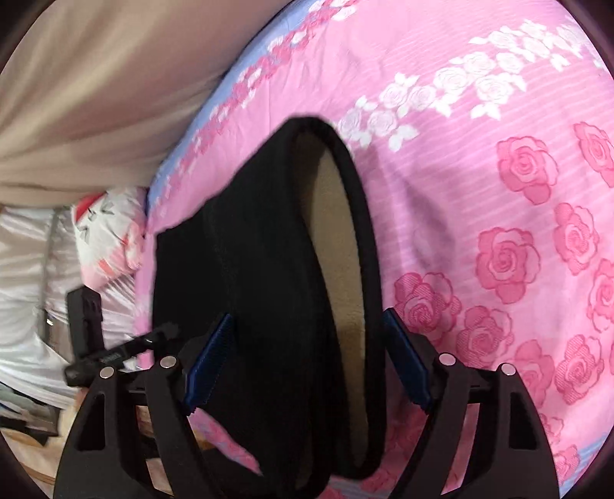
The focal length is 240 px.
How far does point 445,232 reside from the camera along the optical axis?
0.358 ft

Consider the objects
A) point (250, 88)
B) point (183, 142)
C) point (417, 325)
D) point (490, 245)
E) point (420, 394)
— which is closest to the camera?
point (420, 394)

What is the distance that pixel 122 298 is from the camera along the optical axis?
2.441ft

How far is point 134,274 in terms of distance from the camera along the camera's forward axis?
31.85 inches

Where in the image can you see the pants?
(261, 268)

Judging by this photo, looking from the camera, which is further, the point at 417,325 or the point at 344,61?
the point at 344,61

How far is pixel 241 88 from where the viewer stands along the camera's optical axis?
327mm

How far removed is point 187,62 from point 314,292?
478 millimetres

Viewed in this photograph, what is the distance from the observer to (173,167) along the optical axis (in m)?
0.555

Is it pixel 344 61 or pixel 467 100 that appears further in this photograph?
pixel 344 61

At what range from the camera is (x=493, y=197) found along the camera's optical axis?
90 mm

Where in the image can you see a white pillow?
(108, 230)

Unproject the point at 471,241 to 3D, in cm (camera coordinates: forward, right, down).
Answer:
(9.5, 8.2, -0.4)

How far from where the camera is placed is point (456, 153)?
10.9 centimetres

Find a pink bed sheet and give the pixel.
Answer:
[479, 192]

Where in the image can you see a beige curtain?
[96, 96]

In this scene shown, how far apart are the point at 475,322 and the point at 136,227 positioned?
0.910 m

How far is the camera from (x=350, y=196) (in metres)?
0.117

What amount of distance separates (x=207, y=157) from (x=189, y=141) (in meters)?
0.215

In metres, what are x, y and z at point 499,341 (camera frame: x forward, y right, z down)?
(0.072, 0.086, 0.041)

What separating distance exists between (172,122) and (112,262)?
1.799 ft
